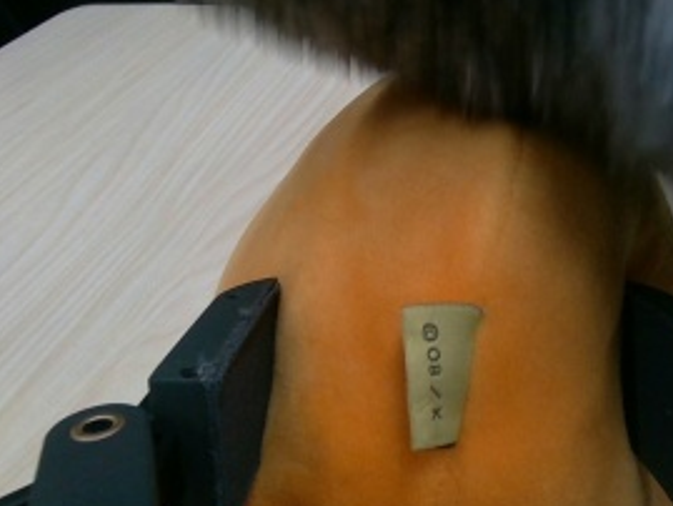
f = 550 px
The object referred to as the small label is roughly 0.8 inches long.
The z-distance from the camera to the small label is 2.9 inches.
